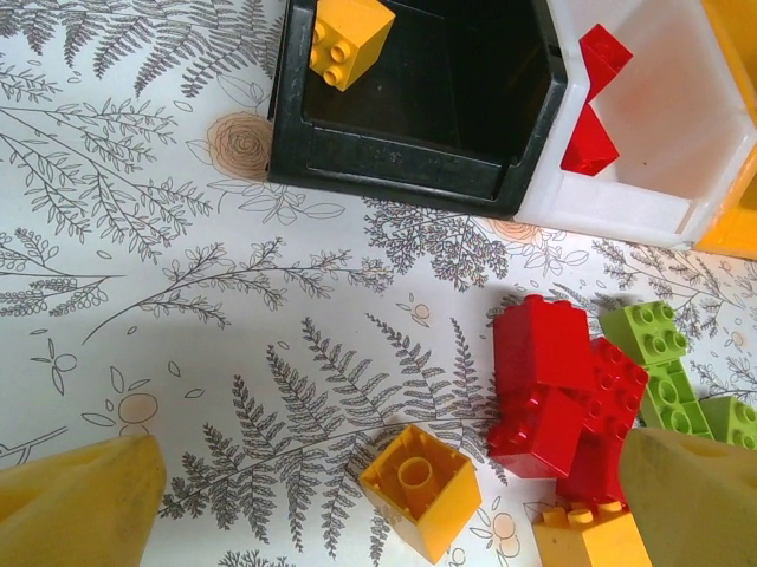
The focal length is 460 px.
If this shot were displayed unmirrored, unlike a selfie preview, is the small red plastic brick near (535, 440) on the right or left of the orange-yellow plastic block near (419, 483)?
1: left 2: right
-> 2: right
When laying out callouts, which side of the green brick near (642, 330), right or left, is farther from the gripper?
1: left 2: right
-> 2: right
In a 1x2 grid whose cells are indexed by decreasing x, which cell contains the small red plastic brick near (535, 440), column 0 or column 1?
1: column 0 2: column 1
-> 1: column 0
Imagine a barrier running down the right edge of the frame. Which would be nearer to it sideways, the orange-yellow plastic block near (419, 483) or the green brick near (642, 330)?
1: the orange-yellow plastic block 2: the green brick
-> 2: the green brick
